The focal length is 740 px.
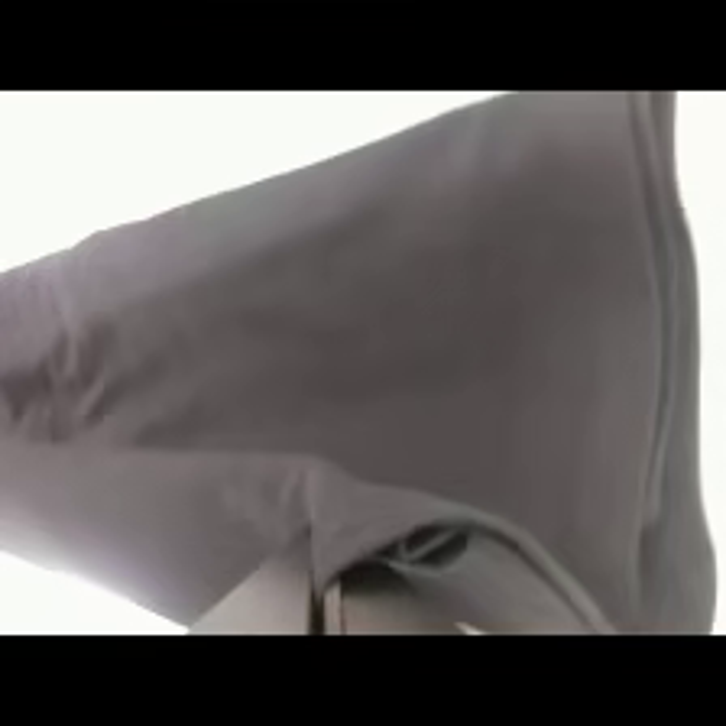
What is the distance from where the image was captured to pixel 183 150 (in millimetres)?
353

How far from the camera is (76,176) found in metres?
0.426

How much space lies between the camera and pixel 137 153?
379mm

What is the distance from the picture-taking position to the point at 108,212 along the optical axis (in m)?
0.408

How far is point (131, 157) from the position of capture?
0.384 m

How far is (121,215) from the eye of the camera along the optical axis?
0.400m
